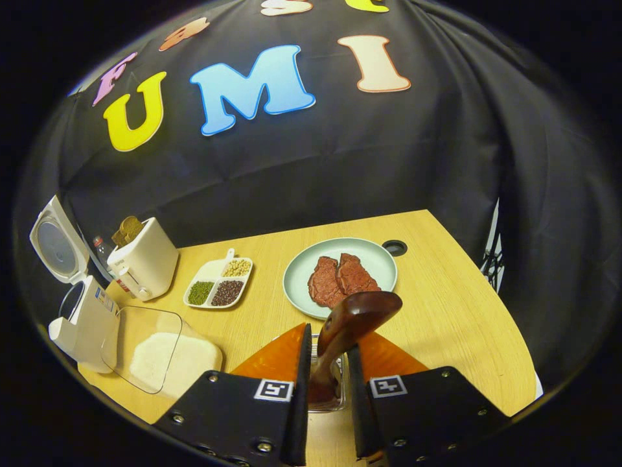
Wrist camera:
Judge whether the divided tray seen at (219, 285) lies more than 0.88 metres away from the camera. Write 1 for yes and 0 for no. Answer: 0
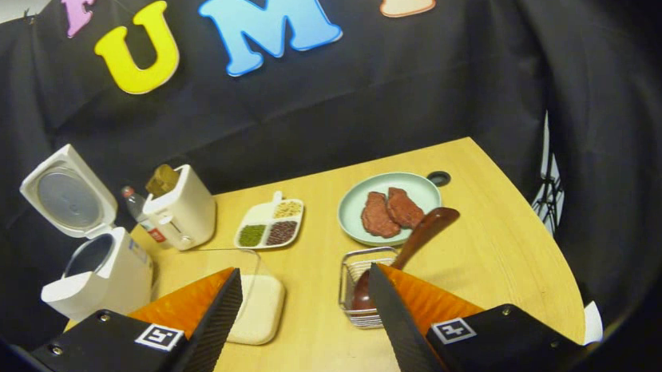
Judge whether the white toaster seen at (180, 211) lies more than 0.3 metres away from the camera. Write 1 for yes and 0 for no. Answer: 1
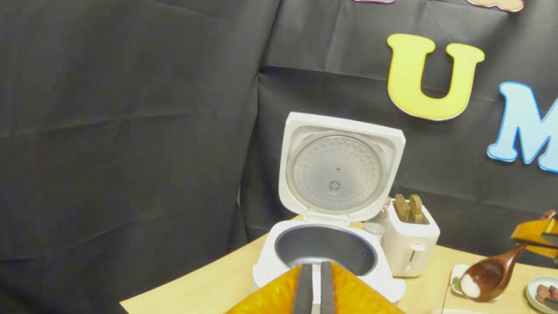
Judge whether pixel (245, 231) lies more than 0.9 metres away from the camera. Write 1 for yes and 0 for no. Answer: 1
